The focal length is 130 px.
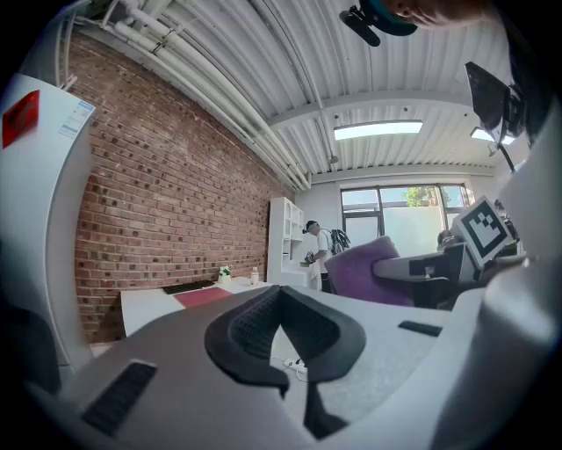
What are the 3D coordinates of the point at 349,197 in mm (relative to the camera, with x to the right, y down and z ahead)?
(1808, -656, 3114)

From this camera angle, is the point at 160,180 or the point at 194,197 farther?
the point at 194,197

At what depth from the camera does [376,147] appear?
200.1 cm

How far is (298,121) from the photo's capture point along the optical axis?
4.864 feet

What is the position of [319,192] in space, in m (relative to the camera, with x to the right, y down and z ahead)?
(1.010, -0.780, 3.207)

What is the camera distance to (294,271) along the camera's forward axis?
1914 mm

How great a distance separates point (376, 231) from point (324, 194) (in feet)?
5.071

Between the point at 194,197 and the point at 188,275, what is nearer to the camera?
the point at 188,275

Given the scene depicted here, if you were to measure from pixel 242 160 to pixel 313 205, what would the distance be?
206.0 centimetres

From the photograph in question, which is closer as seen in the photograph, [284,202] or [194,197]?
[194,197]

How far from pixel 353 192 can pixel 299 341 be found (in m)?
3.678

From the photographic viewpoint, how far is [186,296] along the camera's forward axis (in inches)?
29.45

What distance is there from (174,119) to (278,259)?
2.105 metres

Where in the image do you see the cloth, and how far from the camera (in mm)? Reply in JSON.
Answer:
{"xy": [362, 273], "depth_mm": 178}

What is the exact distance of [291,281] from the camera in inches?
71.15

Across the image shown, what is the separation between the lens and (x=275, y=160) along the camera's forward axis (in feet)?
7.163

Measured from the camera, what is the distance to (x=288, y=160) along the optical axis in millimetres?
2080

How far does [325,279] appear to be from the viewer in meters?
1.661
